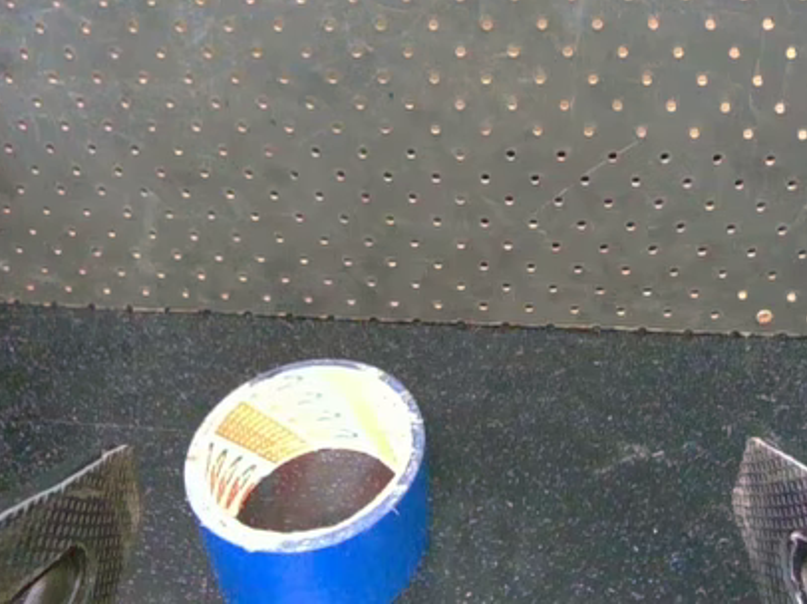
Left of the end effector or right of it, where's the tape located at 324,555? Easy: left.
how far forward along the gripper's axis is the tape located at 324,555 relative to the finger tips
(in cm) I'd say 6.0 centimeters.
Where is the tape located at 324,555 vertically relative to where my hand is pointing, in the wrist camera image, in cm? The tape located at 324,555 is 10.6 centimeters down.
